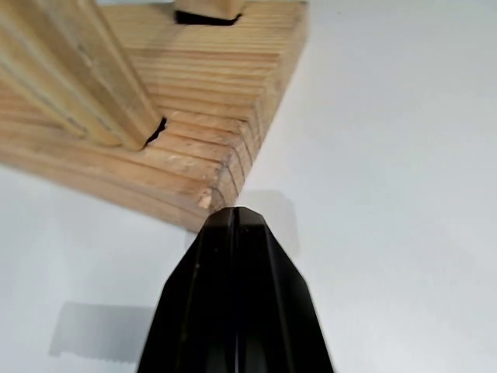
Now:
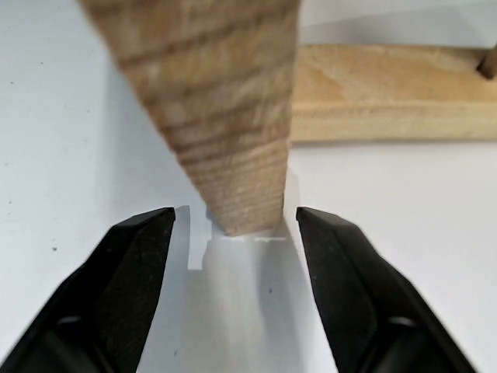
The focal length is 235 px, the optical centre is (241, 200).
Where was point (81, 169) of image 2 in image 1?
out of view
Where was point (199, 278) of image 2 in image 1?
out of view
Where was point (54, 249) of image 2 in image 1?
out of view
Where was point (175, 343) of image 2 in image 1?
out of view
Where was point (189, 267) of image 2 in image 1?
out of view
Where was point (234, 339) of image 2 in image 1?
out of view
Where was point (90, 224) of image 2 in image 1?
out of view
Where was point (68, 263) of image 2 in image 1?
out of view
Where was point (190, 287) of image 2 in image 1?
out of view
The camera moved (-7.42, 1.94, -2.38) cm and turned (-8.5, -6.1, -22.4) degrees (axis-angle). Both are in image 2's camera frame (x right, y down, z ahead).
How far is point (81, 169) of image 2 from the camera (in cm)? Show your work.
In image 1: out of view, so can't triangulate
Depth ≈ 12.1 cm
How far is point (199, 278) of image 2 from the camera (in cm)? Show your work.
In image 1: out of view, so can't triangulate
Depth ≈ 10.2 cm
